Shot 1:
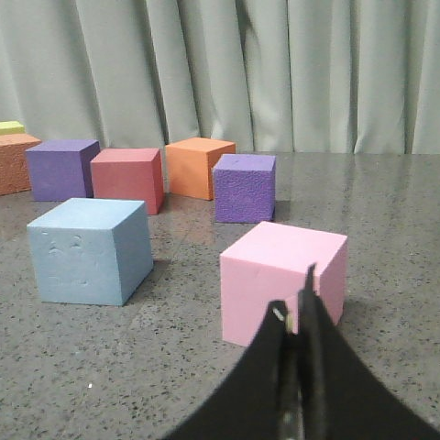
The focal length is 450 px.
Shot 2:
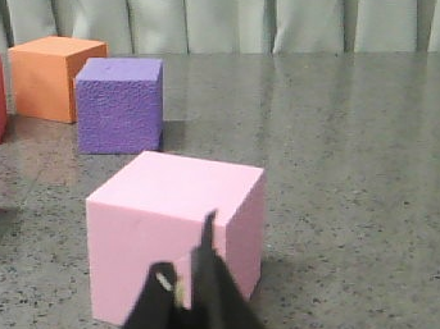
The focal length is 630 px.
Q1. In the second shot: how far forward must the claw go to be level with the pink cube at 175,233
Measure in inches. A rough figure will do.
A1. Measured along the approach axis, the fingertips are short of the pink cube at 175,233 by 5 inches.

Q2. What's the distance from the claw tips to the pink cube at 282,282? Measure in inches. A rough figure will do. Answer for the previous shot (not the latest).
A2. The separation between the fingertips and the pink cube at 282,282 measures 5 inches.

